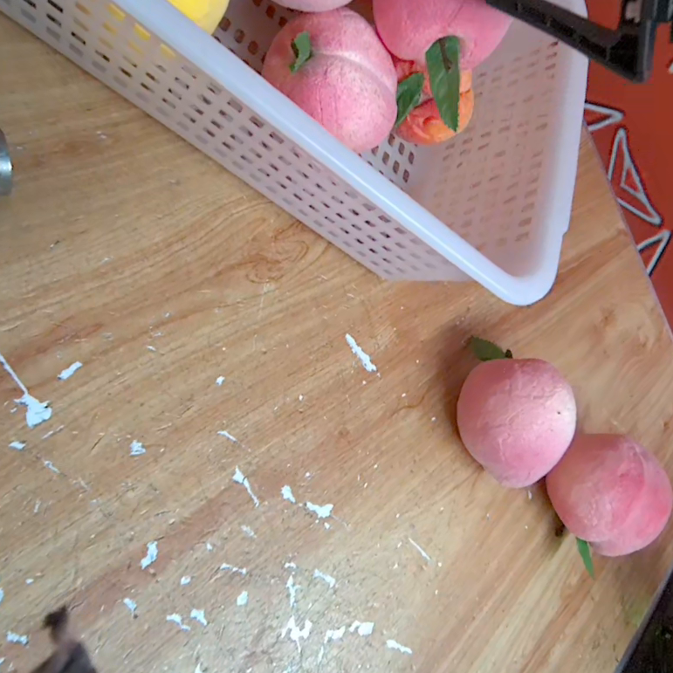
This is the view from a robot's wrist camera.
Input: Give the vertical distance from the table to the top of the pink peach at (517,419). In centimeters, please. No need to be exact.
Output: about 7 centimetres
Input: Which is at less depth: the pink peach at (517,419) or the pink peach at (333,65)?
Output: the pink peach at (333,65)
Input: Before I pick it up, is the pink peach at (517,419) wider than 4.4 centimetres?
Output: yes
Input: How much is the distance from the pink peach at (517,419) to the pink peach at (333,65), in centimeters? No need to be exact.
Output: about 21 centimetres
